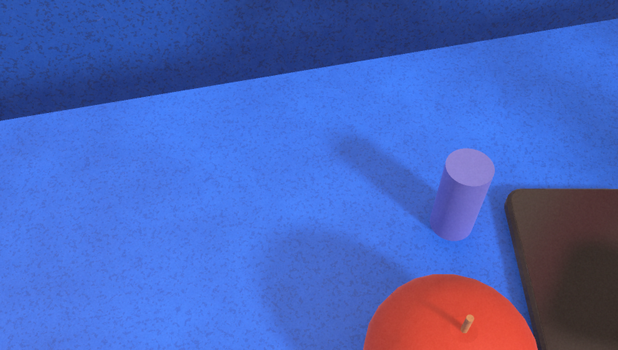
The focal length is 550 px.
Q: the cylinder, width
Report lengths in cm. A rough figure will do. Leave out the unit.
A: 2
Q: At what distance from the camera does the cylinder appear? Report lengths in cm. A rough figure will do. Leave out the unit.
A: 25
